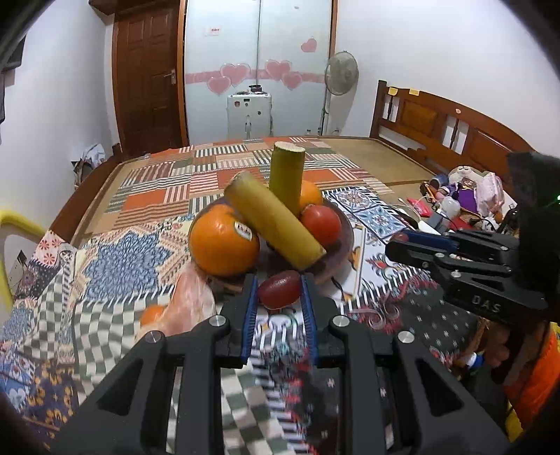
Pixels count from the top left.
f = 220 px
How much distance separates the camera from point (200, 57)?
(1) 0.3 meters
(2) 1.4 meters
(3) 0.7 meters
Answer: 2
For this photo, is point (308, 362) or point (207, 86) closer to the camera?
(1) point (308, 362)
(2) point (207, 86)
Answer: 1
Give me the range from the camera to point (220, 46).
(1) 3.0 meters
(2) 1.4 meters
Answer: 2
